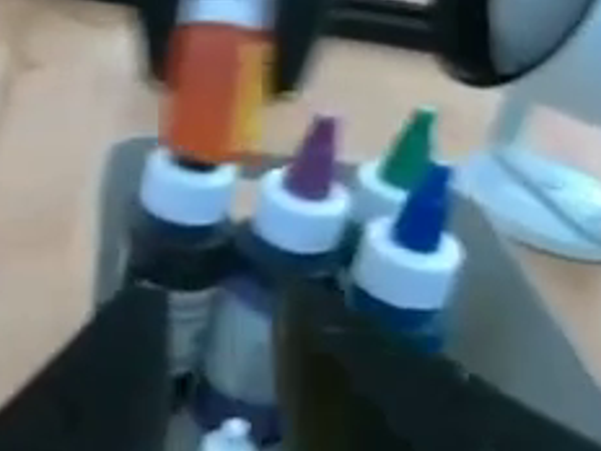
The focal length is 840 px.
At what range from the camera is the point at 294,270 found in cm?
25.8

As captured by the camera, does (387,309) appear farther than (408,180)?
No

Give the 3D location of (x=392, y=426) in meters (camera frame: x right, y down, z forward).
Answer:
(0.007, 0.016, 0.072)

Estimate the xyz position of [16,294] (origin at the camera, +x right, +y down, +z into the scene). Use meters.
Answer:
(-0.116, 0.029, 0.332)

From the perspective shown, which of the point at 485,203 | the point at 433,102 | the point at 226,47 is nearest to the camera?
the point at 226,47

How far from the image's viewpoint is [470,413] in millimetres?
73

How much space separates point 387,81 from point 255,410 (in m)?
0.405

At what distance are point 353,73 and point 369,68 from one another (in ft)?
0.080

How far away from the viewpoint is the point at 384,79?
65.0cm

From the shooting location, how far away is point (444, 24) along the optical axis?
0.456 m

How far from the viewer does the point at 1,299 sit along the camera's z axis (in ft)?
1.074

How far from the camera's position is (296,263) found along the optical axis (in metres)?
0.259

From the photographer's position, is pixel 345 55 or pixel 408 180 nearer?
pixel 408 180

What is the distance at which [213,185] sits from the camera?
0.252m

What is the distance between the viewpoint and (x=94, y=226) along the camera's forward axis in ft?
1.273

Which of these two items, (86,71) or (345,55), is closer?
(86,71)

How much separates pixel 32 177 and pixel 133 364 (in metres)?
0.356

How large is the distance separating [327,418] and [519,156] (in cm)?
46.7

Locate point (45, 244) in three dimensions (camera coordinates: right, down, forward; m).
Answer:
(-0.115, 0.009, 0.365)

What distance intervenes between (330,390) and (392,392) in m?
0.011

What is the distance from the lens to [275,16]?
147 millimetres

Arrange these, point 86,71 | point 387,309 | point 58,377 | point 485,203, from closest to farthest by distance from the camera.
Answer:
point 58,377
point 387,309
point 485,203
point 86,71

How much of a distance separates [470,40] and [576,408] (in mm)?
256
